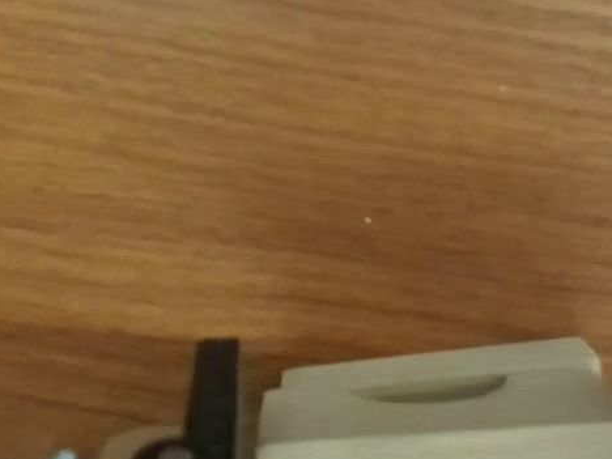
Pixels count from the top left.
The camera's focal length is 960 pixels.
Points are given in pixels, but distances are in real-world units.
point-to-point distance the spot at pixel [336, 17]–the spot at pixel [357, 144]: 1 inch
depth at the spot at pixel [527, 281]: 8 inches
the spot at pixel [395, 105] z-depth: 8 inches
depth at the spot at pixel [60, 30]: 8 inches
